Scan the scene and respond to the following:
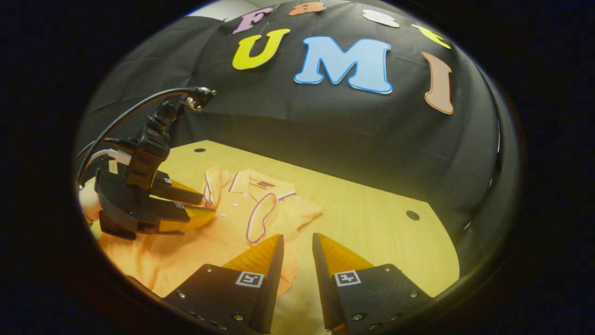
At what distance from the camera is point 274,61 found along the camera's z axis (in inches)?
18.45

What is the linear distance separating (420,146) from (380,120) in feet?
0.599

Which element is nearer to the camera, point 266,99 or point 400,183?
point 400,183

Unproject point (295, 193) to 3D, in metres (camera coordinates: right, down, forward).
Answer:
(-0.008, 0.064, 0.372)

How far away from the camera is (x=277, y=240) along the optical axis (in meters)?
0.126

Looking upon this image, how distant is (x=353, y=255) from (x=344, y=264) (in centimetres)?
1.4

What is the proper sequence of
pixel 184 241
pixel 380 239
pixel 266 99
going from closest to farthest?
pixel 184 241 → pixel 380 239 → pixel 266 99

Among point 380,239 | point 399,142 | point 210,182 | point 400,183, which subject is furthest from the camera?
point 400,183

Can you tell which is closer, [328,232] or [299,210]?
[328,232]

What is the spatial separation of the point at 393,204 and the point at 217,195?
48.4 cm

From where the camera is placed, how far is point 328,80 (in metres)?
0.436

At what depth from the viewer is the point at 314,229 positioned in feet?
0.865

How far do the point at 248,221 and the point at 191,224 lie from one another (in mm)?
110

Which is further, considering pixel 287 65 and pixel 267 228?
pixel 287 65

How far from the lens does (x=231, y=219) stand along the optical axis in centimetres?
23.6

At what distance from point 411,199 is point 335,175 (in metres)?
0.314

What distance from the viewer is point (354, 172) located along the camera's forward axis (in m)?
0.508

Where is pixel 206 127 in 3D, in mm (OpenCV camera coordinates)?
(-513, -279, 683)

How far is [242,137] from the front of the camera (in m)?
0.624

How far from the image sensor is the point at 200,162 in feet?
1.460

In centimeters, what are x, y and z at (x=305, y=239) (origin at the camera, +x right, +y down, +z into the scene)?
(1.2, 13.6, 23.6)

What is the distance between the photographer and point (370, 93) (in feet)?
1.282

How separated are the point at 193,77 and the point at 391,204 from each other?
1272mm
